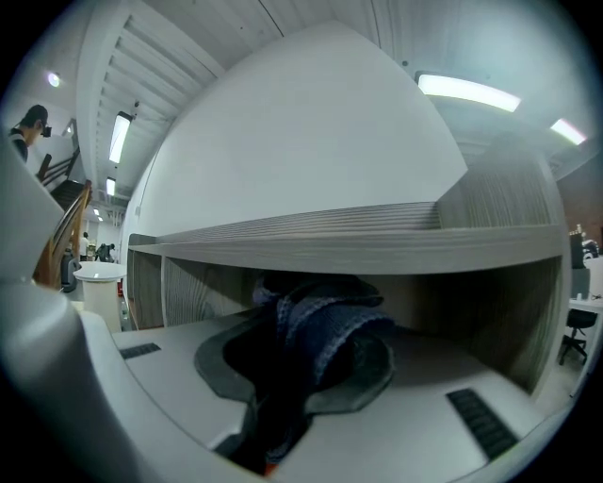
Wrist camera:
Between the spot at column 282, row 151 and the spot at column 362, row 195, which is nearer the lens? spot at column 362, row 195
Between the spot at column 257, row 145 and the spot at column 330, row 120, which is nearer the lens? spot at column 330, row 120
Between the spot at column 236, row 148 and the spot at column 380, row 181, which is nearer the lens? spot at column 380, row 181
What's the as-the-crow-flies distance from the spot at column 208, row 136 to the spot at column 380, row 181 in inches? 22.0
Roughly how far is the spot at column 282, row 151 from the spot at column 362, row 195 in the actual scene in inches? 6.9
the depth at the spot at column 208, row 136 in inches? 15.3
